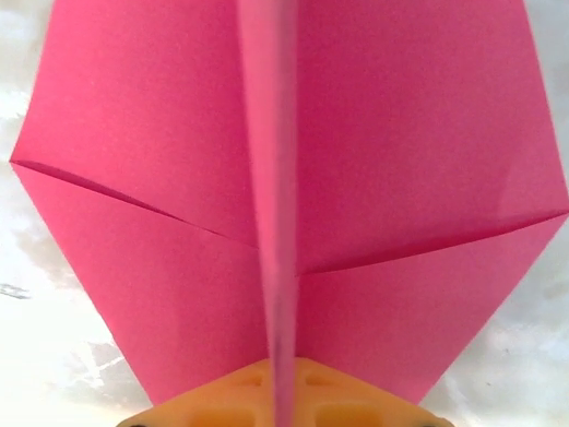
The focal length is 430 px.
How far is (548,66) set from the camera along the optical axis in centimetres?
8.0

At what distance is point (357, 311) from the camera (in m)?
0.089

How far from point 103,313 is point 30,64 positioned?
1.96 inches

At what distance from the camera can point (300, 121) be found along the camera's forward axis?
0.263ft

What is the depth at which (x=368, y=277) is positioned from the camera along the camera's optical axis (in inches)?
3.42

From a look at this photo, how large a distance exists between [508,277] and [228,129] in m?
0.065

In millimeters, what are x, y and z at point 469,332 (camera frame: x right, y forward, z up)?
(40, 92, -26)

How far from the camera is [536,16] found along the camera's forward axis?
0.078 meters

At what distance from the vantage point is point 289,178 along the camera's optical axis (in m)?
0.084

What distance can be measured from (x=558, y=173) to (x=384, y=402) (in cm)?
5.6

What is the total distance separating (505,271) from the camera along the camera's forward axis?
0.088m

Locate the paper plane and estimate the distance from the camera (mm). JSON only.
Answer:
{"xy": [405, 147], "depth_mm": 82}

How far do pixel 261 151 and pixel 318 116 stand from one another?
13 mm

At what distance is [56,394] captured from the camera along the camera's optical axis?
94mm

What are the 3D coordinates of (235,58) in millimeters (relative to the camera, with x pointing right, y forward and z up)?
(-9, 79, 28)
